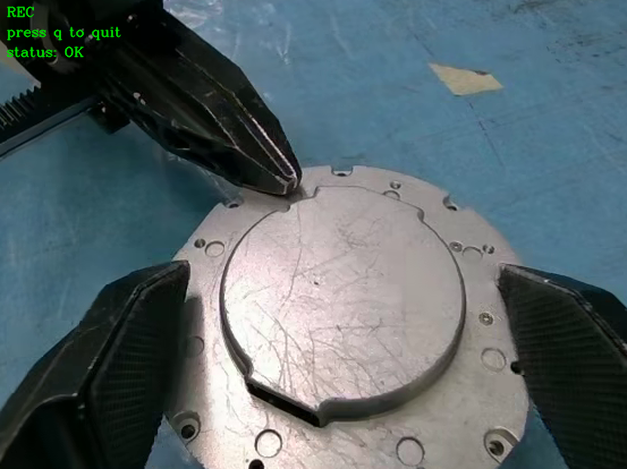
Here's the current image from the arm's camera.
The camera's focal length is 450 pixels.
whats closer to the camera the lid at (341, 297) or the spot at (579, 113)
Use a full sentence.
In the comparison between the lid at (341, 297) and the spot at (579, 113), the closer to the camera is the lid at (341, 297).

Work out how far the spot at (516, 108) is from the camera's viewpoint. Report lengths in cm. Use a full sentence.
The spot at (516, 108) sits 20.1 centimetres from the camera.

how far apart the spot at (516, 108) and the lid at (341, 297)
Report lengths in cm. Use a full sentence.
The distance separating the spot at (516, 108) and the lid at (341, 297) is roughly 15.4 centimetres.

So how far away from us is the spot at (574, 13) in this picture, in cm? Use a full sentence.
The camera sees the spot at (574, 13) at a depth of 24.2 centimetres.

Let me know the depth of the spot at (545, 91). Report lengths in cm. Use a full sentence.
In camera coordinates, the spot at (545, 91) has a depth of 20.7 centimetres.

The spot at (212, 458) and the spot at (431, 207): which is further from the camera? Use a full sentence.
Looking at the spot at (212, 458) and the spot at (431, 207), the one further back is the spot at (431, 207).

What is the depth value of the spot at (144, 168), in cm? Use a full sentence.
Along the camera's viewing axis, the spot at (144, 168) is 18.2 centimetres out.

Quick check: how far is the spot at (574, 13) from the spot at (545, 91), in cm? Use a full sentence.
The distance separating the spot at (574, 13) and the spot at (545, 91) is roughly 7.1 centimetres.

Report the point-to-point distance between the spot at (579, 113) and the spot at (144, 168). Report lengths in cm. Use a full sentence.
The distance separating the spot at (579, 113) and the spot at (144, 168) is roughly 18.9 centimetres.

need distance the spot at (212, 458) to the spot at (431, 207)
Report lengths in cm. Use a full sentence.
From the spot at (212, 458) to the spot at (431, 207) it is 7.6 centimetres.

